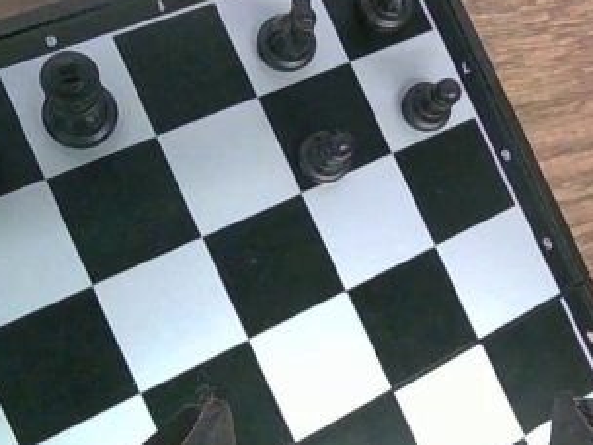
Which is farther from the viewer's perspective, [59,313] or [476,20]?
[476,20]

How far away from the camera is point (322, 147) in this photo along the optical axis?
0.219 metres

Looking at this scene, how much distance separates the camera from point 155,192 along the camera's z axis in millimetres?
221

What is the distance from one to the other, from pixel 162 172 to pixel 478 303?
0.103 metres

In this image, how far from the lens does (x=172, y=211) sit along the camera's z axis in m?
0.221

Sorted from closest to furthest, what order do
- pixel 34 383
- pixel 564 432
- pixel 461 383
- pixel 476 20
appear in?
pixel 564 432
pixel 34 383
pixel 461 383
pixel 476 20

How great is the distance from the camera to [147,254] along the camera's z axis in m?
0.219

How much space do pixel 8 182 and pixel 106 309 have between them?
43 mm

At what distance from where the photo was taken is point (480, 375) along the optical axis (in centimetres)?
23.3

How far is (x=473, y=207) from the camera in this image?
239 mm

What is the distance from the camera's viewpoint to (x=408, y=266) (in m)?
0.233

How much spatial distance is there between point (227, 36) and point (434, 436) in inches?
5.28

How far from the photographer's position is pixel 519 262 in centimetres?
24.0

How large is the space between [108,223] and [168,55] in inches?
2.02

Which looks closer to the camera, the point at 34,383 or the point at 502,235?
the point at 34,383

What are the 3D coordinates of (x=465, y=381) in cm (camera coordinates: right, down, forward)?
(5.2, 4.8, 23.2)

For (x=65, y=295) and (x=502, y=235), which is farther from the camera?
(x=502, y=235)

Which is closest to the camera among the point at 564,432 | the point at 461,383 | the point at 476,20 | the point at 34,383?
the point at 564,432

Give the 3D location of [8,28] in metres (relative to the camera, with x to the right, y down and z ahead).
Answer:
(-0.079, -0.054, 0.217)

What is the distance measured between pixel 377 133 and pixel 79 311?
99mm

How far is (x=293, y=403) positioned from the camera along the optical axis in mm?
221

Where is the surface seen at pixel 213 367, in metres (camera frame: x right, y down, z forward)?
(-0.022, 0.040, 0.218)

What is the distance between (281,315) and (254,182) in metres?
0.039
